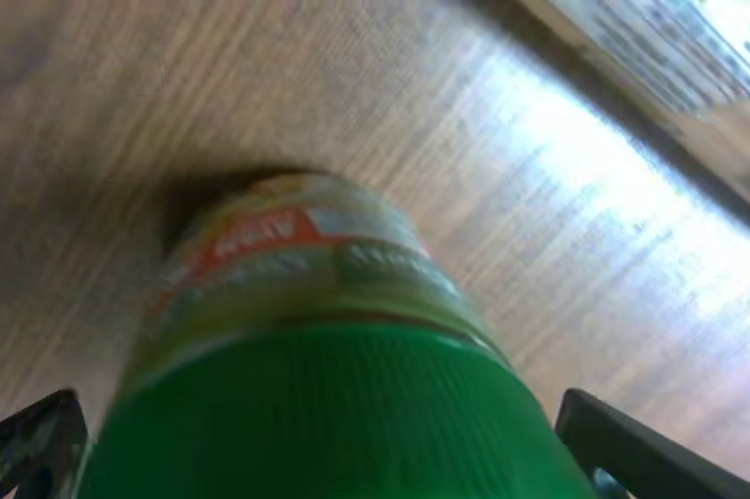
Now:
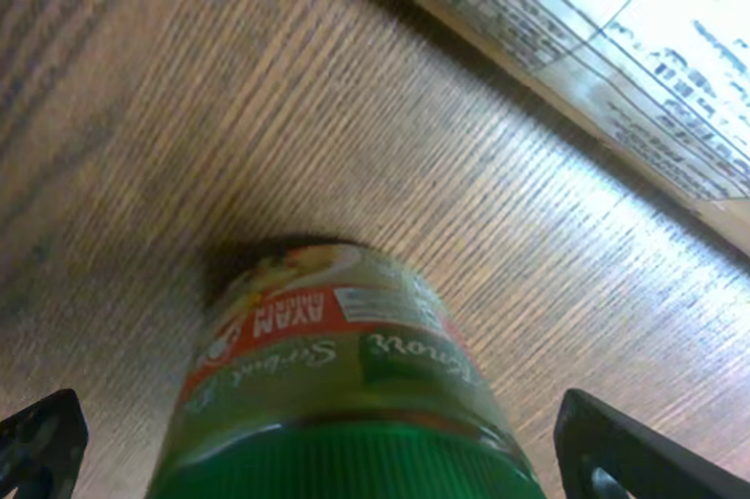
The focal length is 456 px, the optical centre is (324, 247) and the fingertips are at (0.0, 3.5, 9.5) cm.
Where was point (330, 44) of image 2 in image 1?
out of view
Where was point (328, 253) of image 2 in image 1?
[297, 181]
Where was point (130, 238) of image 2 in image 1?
[79, 173]
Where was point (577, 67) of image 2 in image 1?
out of view
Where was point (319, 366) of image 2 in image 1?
[291, 275]
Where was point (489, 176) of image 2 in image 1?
[465, 100]
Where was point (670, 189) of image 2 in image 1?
[651, 103]
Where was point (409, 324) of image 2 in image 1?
[388, 239]
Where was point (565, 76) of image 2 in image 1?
out of view
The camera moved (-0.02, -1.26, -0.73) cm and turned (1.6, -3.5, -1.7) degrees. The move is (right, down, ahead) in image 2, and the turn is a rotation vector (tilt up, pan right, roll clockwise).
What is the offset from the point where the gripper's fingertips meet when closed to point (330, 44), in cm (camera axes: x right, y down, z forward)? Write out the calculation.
In image 1: out of view, so can't triangulate
Depth ≈ 9.6 cm
Right of the camera = (x − centre x) × depth / focal length = (330 − 324) × 9.6 / 456 = 0.1 cm
Down from the camera = (y − centre y) × depth / focal length = (44 − 247) × 9.6 / 456 = -4.3 cm
From the fingertips = (right, down, depth) − fingertips = (0.1, -4.3, 9.6) − (0.0, 3.5, 9.5) = (0.1, -7.8, 0.1) cm
Between the fingers? no
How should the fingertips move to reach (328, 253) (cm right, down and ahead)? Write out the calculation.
In image 1: (297, 181)
Lens distortion: small
Corrected for the turn = (297, 181) rotated by (-1.6, 3.5, 1.7) degrees = (327, 194)
Disparity in y = 194 − 253 = -59 px
Pixels from centre = 194 − 247 = -53 px
Depth = (focal length × move down − pixels from centre × move ahead) / disparity = (456 × (-1.26) − (-53) × (-0.73)) / (-59) = (-574.56 − 38.69) / (-59) = -613.25 / (-59) = 10.4 cm
Right of the camera = (x − centre x) × depth / focal length = (328 − 324) × 10.4 / 456 = 0.1 cm
Down from the camera = (y − centre y) × depth / focal length = (253 − 247) × 10.4 / 456 = 0.1 cm
From the fingertips = (right, down, depth) − fingertips = (0.1, 0.1, 10.4) − (0.0, 3.5, 9.5) = (0.1, -3.4, 0.9) cm
Between the fingers? no
